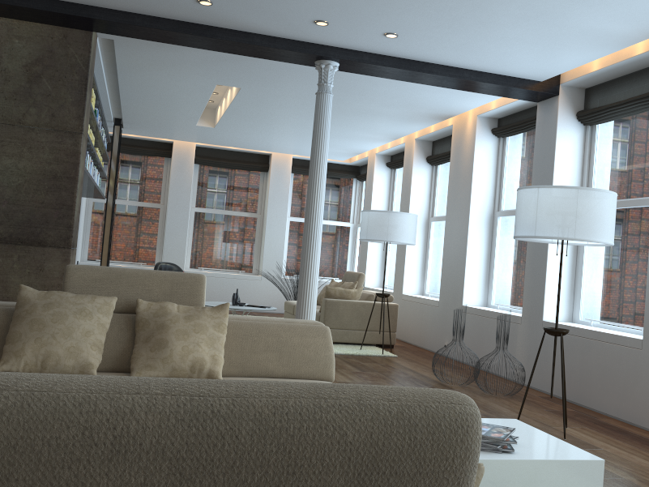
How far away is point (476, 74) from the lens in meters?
6.77

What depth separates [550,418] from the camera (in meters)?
5.59

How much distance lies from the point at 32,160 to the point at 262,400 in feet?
19.7

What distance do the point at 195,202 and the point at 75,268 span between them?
961 centimetres

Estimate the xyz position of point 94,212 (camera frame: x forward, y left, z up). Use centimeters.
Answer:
(1311, 416, 56)

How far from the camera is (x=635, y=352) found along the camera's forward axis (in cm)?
562

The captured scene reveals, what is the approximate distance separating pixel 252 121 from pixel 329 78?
13.4ft

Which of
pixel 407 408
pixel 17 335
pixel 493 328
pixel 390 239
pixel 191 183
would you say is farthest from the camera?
pixel 191 183

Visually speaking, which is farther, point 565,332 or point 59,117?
point 59,117

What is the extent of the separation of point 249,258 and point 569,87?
8024 millimetres

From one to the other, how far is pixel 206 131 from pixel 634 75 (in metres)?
7.14

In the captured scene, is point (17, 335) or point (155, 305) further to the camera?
point (155, 305)

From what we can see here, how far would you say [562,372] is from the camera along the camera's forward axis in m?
5.00

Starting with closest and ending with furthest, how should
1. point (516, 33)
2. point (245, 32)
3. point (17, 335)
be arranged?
point (17, 335), point (516, 33), point (245, 32)

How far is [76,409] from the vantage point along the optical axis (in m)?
0.73

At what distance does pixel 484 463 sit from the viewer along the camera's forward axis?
3.50 metres

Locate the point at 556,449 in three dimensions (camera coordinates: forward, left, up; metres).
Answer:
(3.81, -1.24, -1.10)

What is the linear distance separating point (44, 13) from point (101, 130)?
145 inches

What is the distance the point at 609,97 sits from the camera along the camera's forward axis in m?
6.65

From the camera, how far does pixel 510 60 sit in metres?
6.35

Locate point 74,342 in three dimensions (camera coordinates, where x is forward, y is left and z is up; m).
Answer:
(3.75, 1.29, -0.51)

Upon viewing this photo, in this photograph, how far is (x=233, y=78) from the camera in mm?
7927
